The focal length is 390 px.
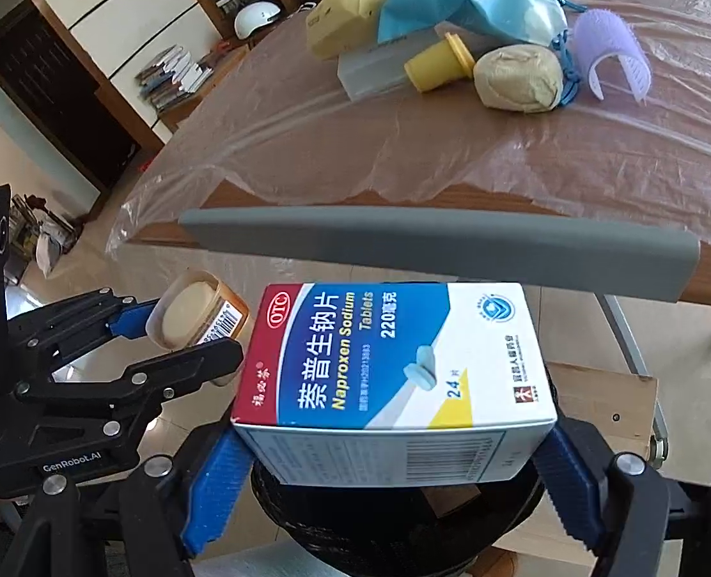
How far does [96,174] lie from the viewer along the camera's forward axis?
2668 millimetres

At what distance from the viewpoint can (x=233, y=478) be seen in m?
0.084

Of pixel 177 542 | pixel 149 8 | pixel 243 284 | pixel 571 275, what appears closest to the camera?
pixel 177 542

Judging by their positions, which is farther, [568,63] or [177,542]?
[568,63]

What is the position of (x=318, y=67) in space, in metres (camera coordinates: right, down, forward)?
(-0.039, -0.204, 0.324)

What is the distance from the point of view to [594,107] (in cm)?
16.5

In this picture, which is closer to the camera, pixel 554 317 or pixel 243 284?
pixel 243 284

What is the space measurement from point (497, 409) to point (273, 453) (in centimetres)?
5.6

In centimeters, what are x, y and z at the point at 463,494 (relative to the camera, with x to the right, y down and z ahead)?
(10.1, 20.2, 33.8)

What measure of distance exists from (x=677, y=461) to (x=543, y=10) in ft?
2.964

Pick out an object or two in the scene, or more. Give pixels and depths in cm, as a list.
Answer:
- plastic sheet (701, 113): 13.3 cm

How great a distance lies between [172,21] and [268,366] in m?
2.351

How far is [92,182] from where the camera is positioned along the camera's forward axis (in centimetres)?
269.6

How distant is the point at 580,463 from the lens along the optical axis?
0.068 meters

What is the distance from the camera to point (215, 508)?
73 millimetres

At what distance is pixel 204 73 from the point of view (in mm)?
1604

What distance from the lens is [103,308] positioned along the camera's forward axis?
179mm

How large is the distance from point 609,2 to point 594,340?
780 mm
